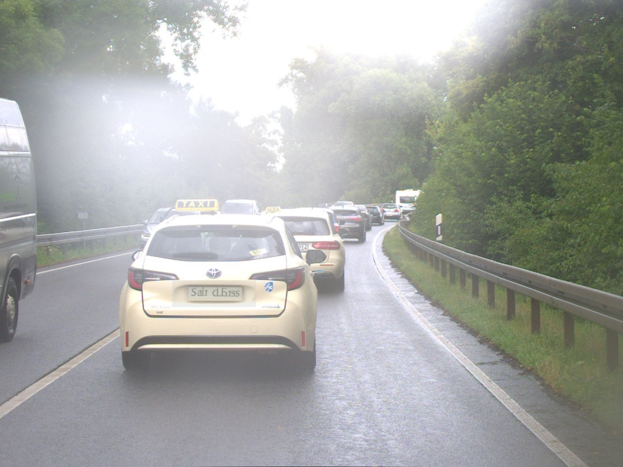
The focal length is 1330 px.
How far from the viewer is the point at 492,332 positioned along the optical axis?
15636mm

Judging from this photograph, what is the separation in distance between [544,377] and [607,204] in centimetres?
807

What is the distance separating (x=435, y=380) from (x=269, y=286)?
174cm

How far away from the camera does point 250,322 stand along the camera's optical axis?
1104 centimetres

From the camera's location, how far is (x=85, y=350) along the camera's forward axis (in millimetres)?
13798

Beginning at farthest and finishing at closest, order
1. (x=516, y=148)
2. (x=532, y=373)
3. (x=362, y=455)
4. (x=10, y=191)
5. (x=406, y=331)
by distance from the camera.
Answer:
1. (x=516, y=148)
2. (x=406, y=331)
3. (x=10, y=191)
4. (x=532, y=373)
5. (x=362, y=455)

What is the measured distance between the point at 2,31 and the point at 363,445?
96.6 ft

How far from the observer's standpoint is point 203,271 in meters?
11.1

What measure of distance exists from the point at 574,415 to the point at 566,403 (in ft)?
1.66

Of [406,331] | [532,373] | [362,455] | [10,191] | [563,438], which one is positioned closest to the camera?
[362,455]

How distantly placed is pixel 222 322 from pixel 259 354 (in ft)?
1.34

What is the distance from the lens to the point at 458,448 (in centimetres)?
839

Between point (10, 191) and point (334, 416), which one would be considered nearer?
point (334, 416)

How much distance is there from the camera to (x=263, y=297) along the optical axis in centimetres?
1114

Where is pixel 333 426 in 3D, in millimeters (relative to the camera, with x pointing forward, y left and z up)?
(9225, -153, -1327)

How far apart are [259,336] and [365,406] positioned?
1.21 meters

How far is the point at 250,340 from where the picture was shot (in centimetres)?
1108

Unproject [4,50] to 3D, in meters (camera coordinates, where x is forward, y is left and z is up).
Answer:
(35.88, 8.30, 4.92)

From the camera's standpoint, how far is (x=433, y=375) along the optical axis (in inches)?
478

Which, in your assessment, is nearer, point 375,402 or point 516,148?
point 375,402

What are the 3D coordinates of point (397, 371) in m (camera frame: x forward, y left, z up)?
(12.37, -0.79, -1.27)

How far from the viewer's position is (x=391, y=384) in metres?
11.4
